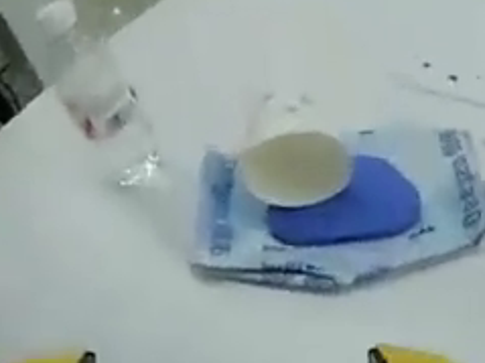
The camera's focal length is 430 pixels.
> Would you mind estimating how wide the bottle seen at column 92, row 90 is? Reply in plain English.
The width across the bottle seen at column 92, row 90 works out to 0.052 m.
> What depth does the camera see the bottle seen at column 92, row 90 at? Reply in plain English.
Relative to the camera, the bottle seen at column 92, row 90 sits at a depth of 0.316 m.
